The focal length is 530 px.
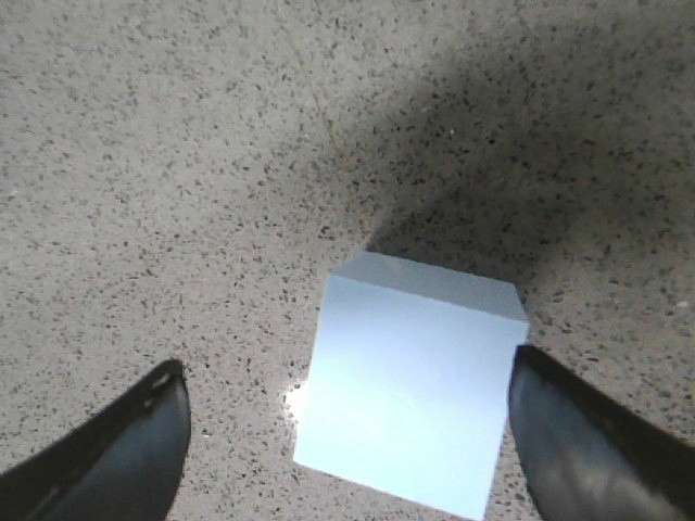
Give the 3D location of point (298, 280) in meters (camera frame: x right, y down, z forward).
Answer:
(-0.020, 0.014, 0.228)

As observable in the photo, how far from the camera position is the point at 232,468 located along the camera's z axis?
0.807 feet

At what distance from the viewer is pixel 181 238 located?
0.240 m

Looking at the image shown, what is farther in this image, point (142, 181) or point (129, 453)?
point (142, 181)

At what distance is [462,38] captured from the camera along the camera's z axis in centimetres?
20.2

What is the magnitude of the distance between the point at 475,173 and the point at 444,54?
4.6 centimetres

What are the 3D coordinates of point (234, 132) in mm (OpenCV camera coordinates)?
(-47, -49, 229)

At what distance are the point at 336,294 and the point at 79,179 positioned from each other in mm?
157

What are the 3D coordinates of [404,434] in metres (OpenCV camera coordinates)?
(0.018, 0.056, 0.160)

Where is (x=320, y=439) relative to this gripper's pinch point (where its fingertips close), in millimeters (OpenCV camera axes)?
(-10, 27, 50)

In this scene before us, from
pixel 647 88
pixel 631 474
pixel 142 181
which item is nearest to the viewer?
pixel 631 474

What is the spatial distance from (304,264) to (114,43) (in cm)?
13.0

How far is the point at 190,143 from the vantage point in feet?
0.769

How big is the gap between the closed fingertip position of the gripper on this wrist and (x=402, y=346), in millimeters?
44

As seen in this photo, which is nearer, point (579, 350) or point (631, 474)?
point (631, 474)

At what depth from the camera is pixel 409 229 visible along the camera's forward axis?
21.4 cm

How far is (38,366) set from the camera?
26.8cm

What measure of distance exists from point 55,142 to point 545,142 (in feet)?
0.708

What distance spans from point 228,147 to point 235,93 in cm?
2.2

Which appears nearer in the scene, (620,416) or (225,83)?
(620,416)

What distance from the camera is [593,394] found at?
91mm

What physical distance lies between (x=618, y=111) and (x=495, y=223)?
0.186 feet

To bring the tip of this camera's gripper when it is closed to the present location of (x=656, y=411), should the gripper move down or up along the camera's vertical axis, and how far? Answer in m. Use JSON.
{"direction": "down", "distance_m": 0.028}

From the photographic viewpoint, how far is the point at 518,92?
7.81 inches

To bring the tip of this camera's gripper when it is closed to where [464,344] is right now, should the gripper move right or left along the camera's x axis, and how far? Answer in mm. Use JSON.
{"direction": "right", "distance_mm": 31}

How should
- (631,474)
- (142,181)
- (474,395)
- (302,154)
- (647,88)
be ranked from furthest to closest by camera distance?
(142,181) > (302,154) > (647,88) > (474,395) > (631,474)

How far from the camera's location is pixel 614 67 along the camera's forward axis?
0.190 m
